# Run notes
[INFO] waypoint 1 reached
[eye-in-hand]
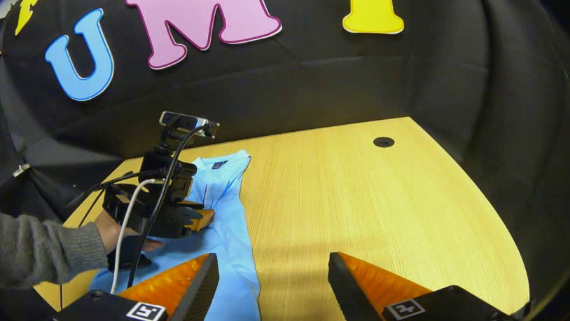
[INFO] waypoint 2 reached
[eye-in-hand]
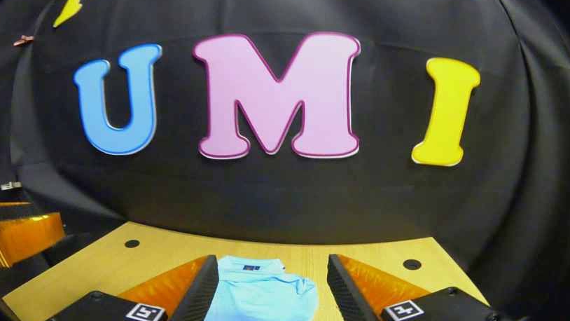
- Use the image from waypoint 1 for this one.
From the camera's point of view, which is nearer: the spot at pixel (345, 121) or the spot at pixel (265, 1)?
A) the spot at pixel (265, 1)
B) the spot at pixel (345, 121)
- A
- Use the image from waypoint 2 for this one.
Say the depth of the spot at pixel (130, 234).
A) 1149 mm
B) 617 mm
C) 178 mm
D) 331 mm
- B
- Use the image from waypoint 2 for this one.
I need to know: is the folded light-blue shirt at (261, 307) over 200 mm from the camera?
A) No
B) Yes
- B
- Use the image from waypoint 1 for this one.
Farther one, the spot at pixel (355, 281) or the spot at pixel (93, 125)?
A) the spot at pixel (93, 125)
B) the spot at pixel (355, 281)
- A
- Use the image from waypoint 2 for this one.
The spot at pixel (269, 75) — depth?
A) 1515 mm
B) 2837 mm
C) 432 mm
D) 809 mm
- C
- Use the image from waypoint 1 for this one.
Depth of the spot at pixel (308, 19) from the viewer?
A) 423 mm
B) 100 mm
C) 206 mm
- A
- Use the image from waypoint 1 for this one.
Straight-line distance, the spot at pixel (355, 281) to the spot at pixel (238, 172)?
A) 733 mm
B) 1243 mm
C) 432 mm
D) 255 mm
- C
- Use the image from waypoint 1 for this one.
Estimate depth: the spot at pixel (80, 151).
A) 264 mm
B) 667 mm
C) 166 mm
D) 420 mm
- B
